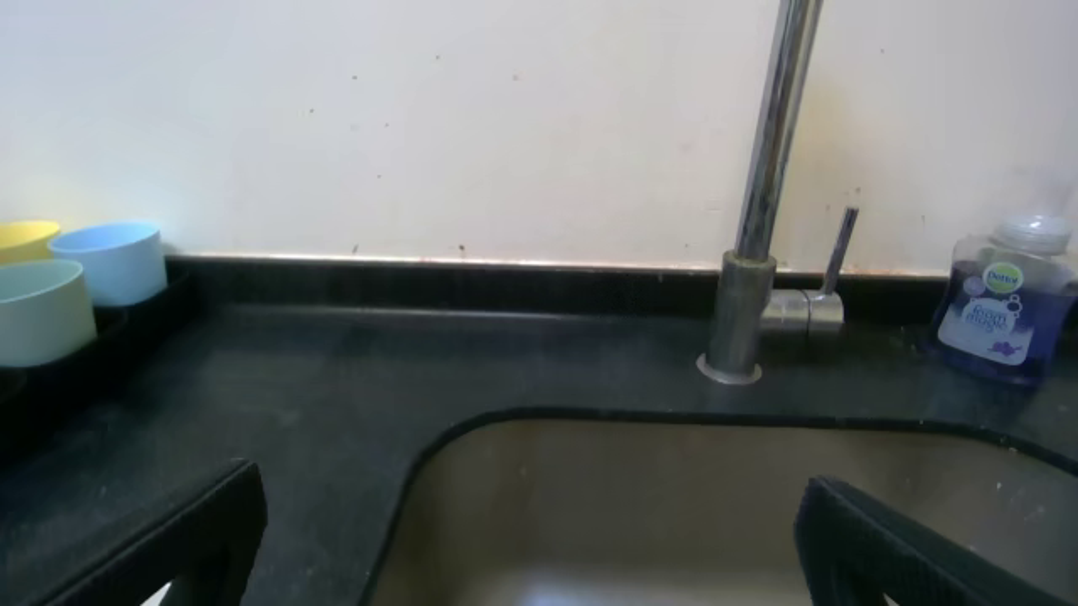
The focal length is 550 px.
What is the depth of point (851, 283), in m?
0.48
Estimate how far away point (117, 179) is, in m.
0.48
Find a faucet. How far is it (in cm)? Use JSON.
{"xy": [753, 308], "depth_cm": 38.8}
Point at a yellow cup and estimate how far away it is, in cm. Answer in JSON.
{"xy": [31, 238], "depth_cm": 46.6}
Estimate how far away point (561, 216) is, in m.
0.48
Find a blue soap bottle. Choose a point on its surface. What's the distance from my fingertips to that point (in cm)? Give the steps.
Where the fingertips would meet: at (537, 477), depth ~ 9.9 cm
Blue soap bottle: at (1013, 288), depth ~ 39.2 cm
Forward = object depth - fingertip depth = 39.2 - 9.9 = 29.3 cm
Right of the fingertips ~ 34.2 cm
Down from the fingertips ~ -4.5 cm
Straight-line distance = sqrt(forward**2 + right**2 + down**2) = sqrt(29.3**2 + 34.2**2 + (-4.5)**2) = 45.3 cm
